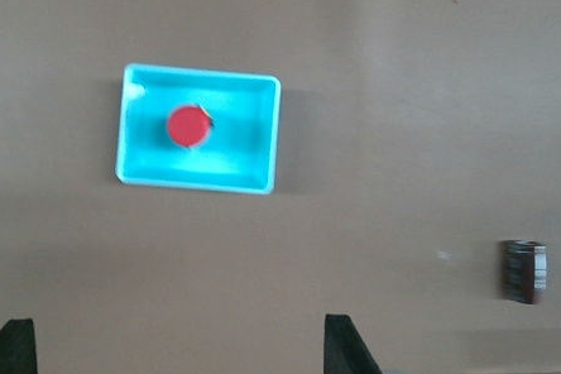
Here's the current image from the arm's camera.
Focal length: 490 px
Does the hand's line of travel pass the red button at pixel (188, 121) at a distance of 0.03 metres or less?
No

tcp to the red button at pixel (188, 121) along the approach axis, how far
29 centimetres

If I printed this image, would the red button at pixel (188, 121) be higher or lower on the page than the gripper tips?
Higher

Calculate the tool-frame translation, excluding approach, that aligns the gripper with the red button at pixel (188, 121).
1 centimetre to the left, then 6 centimetres up

